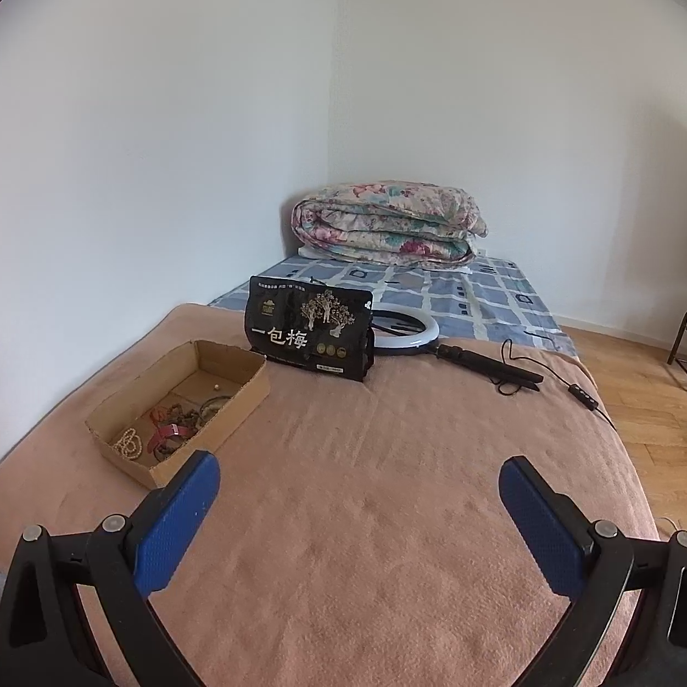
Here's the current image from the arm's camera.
Depth of the shallow cardboard box from the viewer? Tell me briefly. -> Roughly 42.9 centimetres from the viewpoint.
need width of the black pouch
Tell me briefly. -> Something like 15.0 centimetres.
Find the distance between the black pouch and the camera. Tell me briefly. -> Around 57.3 centimetres.
